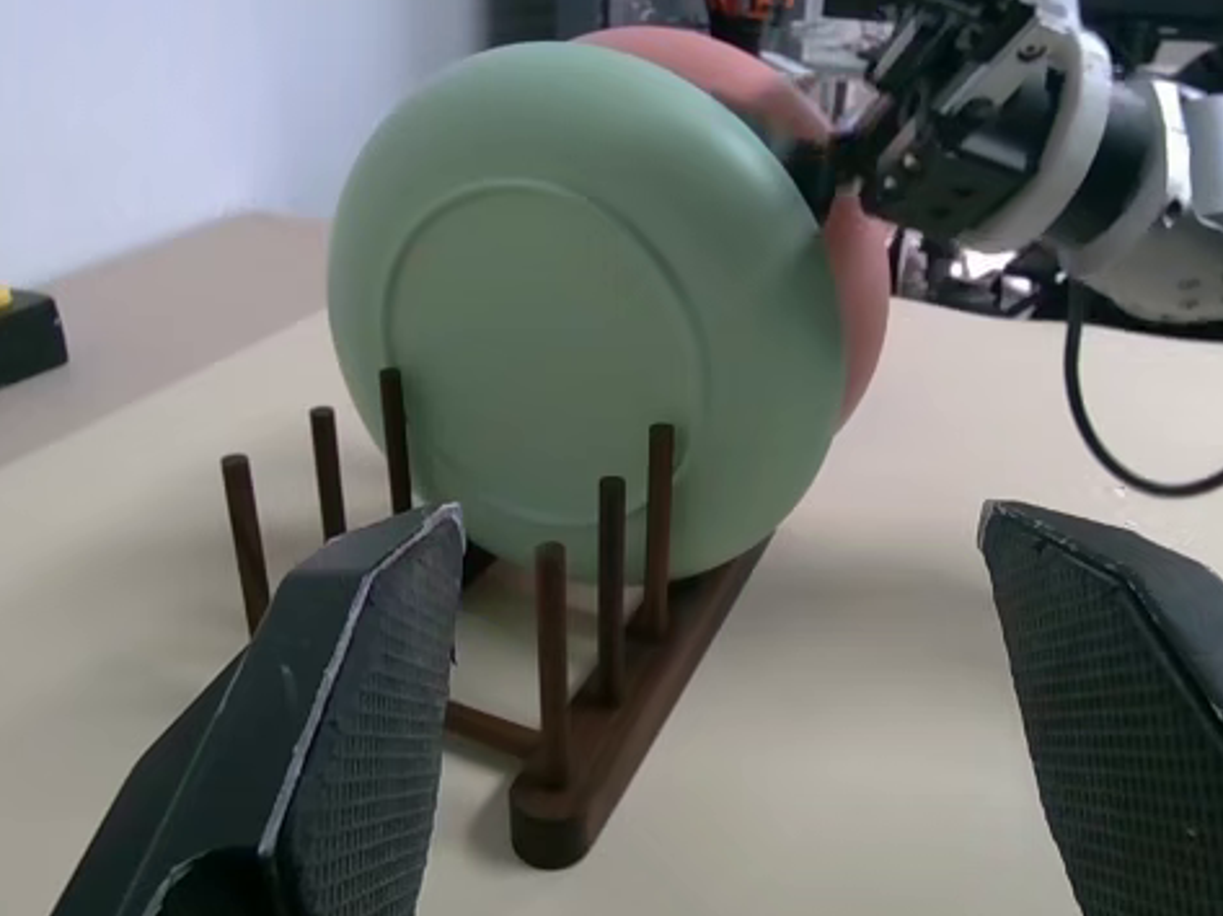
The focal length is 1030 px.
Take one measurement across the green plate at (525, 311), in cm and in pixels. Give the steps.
Real size: about 16.9 cm
Endpoints: (329, 311), (839, 311)
Size in the image = 839 - 329 = 510 px
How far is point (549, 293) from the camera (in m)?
0.310
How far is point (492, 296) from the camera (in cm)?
31.7
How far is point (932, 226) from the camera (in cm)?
30.8
